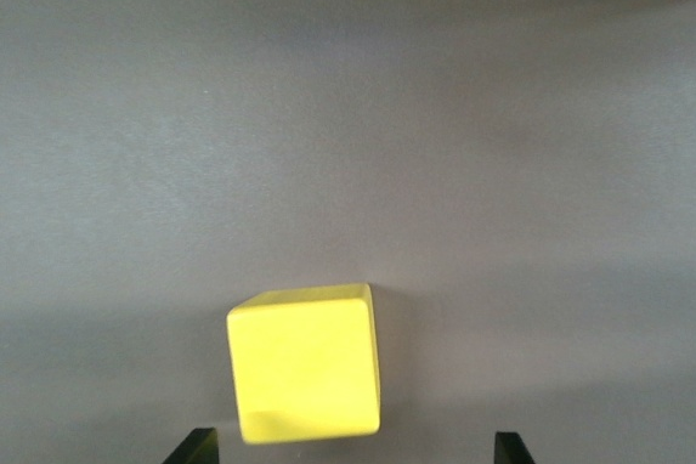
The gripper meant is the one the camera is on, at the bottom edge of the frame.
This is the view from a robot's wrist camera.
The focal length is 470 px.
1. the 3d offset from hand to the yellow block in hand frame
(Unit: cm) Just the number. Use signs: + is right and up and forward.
-2, 3, 0
